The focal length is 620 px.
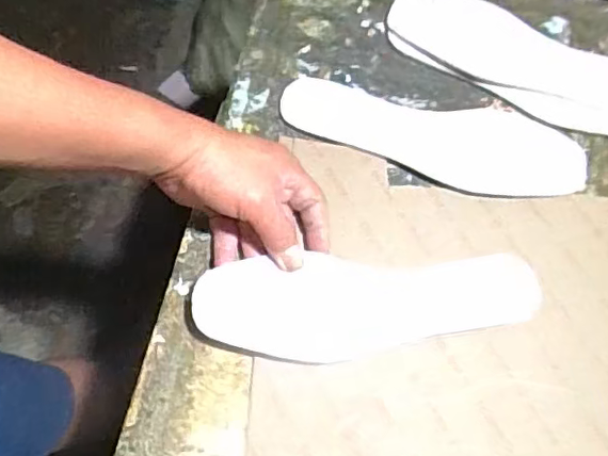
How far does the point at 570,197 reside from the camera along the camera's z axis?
0.492m

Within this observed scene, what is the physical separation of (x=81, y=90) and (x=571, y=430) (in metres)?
0.398

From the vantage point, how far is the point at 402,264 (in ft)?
1.555

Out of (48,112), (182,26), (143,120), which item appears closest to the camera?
(48,112)

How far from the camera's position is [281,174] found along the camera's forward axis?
43.5 cm

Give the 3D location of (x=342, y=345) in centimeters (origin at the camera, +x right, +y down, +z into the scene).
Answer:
(2.8, 8.5, 44.6)

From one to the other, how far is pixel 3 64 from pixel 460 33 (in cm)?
37.1

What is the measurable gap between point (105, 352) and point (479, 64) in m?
0.903

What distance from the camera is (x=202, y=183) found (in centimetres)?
40.7

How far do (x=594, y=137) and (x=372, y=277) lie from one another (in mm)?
224

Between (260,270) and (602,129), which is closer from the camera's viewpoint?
(260,270)

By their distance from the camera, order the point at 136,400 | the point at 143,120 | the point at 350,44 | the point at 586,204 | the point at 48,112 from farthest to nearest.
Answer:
the point at 350,44 → the point at 586,204 → the point at 136,400 → the point at 143,120 → the point at 48,112

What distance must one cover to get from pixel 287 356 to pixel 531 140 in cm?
26.9

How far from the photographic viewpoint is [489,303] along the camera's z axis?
46.1 cm

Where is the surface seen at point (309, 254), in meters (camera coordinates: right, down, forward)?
(0.004, 0.020, 0.462)

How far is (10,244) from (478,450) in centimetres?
108.4

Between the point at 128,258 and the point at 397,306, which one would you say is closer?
the point at 397,306

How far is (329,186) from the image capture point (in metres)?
0.498

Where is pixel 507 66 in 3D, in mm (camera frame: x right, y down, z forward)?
(174, -138, 528)

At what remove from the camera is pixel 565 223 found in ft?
1.591

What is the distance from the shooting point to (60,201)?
126.6 cm

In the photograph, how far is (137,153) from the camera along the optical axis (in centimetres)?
38.8

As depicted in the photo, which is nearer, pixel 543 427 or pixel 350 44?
pixel 543 427
